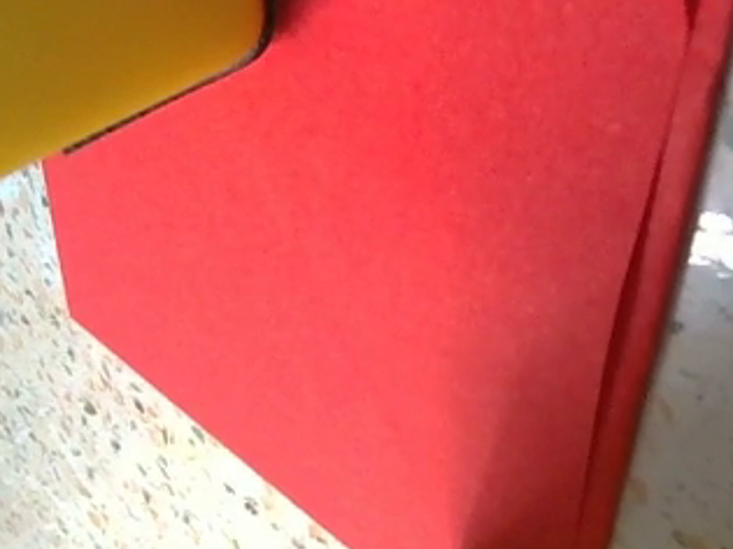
the spot at (268, 408) camera depth - 11.0 centimeters
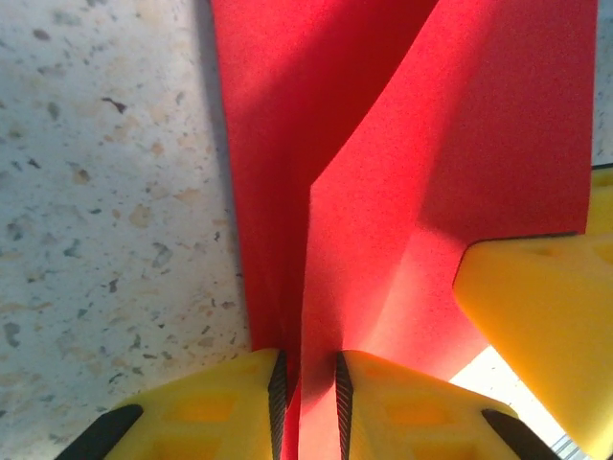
the spot at (118, 209) camera depth - 6.4 centimeters
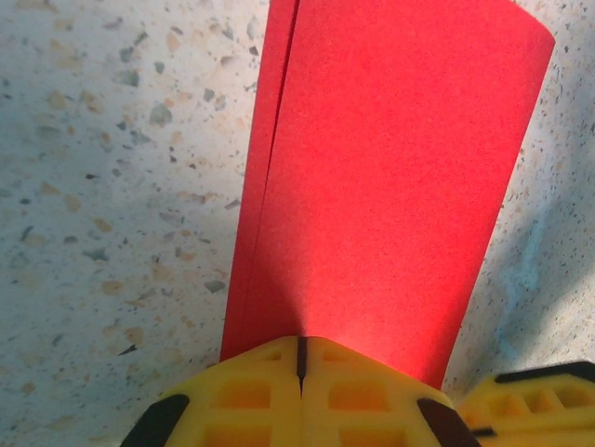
the spot at (204, 164) camera depth - 6.7 centimeters
